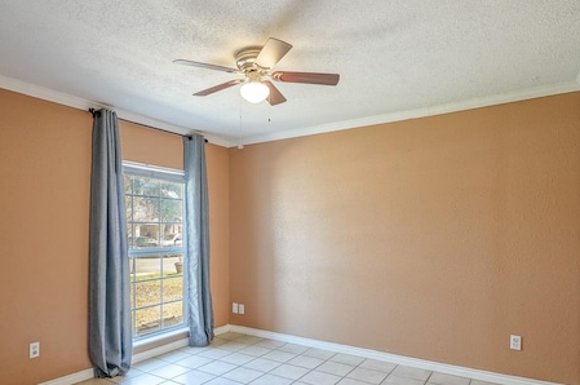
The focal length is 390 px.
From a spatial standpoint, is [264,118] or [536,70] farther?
[264,118]

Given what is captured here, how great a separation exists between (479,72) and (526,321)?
6.66 feet

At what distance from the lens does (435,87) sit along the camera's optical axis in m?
3.29

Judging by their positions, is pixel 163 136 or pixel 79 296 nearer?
pixel 79 296

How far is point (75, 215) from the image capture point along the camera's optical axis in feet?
10.6

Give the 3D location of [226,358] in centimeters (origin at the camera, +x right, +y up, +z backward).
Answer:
(-66, -172, -380)

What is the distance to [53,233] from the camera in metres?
3.07

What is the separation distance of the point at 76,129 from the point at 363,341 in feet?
11.2

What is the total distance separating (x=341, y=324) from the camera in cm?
407

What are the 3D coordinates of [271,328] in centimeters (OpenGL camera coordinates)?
(-23, -166, -454)

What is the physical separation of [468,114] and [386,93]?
0.82 m

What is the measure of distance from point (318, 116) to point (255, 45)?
5.39 ft

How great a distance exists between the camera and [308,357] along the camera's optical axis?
12.8 feet

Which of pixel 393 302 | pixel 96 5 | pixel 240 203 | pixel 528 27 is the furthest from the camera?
pixel 240 203

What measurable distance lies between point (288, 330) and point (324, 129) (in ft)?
7.64

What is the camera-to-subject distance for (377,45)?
2565 mm

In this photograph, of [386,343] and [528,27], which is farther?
[386,343]

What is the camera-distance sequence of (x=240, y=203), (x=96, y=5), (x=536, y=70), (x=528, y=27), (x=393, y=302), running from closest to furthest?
(x=96, y=5), (x=528, y=27), (x=536, y=70), (x=393, y=302), (x=240, y=203)

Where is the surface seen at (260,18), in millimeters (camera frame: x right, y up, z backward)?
(-171, 944, -2198)

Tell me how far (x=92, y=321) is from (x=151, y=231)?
3.72ft

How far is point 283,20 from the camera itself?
2.22 metres

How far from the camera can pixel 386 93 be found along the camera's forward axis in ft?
11.2

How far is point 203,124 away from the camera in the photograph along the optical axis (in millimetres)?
4260
